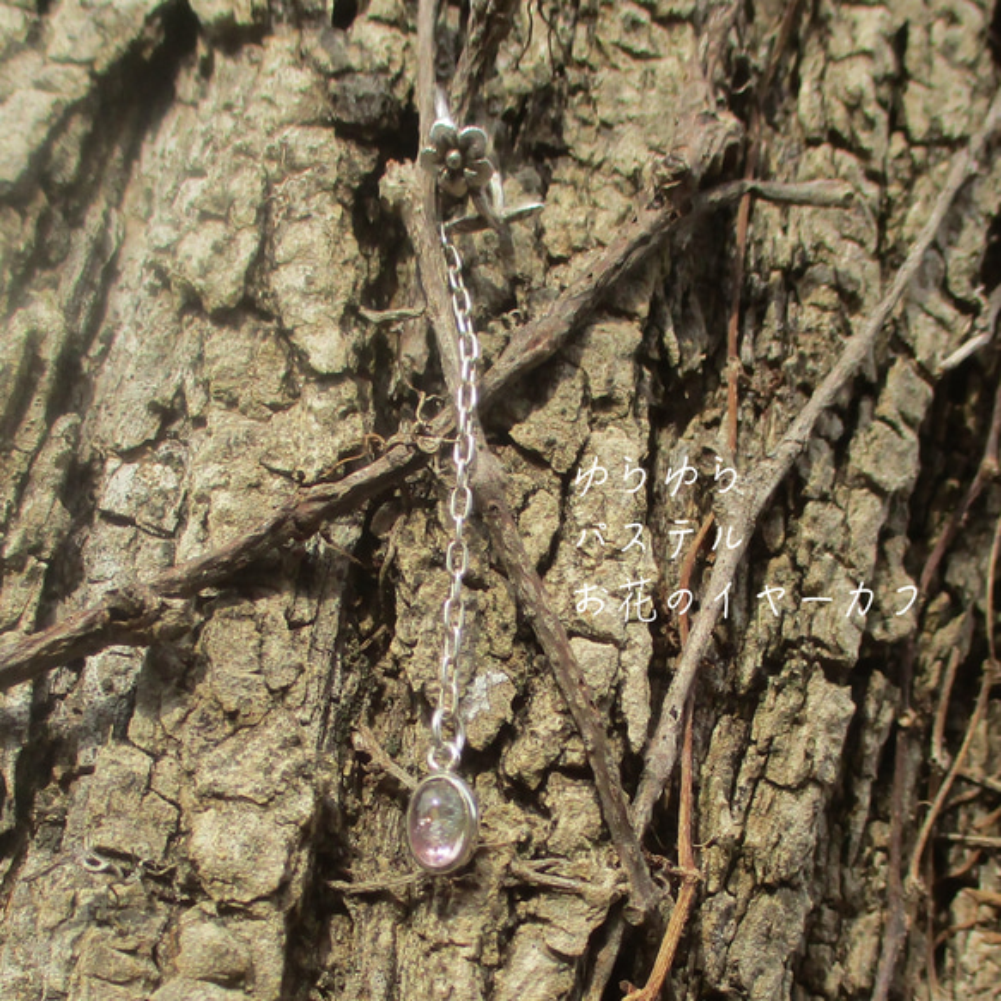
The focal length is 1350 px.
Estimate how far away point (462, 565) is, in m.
0.103
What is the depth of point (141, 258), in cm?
11.7
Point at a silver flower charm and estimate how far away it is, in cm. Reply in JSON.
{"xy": [457, 158], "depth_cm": 10.7}
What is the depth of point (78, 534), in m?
0.110
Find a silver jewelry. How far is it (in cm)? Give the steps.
Location: (448, 790)
Opposite edges: (438, 873), (464, 131)
Apparent size = √((464 - 438)² + (873 - 131)²) = 742 px
Actual size ≈ 5.5 cm
Depth = focal length · actual size / apparent size = 1350 · 5.5 / 742 = 10.0 cm
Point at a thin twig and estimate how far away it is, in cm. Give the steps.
Location: (524, 570)
Opposite edges: (400, 169), (648, 910)
Apparent size = √((648 - 400)² + (910 - 169)²) = 781 px
Actual size ≈ 6.0 cm
Depth = focal length · actual size / apparent size = 1350 · 6.0 / 781 = 10.4 cm
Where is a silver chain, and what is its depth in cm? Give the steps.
Location: (459, 515)
Opposite edges: (443, 227), (448, 768)
Apparent size = √((448 - 443)² + (768 - 227)²) = 541 px
Actual size ≈ 4.1 cm
Depth = focal length · actual size / apparent size = 1350 · 4.1 / 541 = 10.2 cm
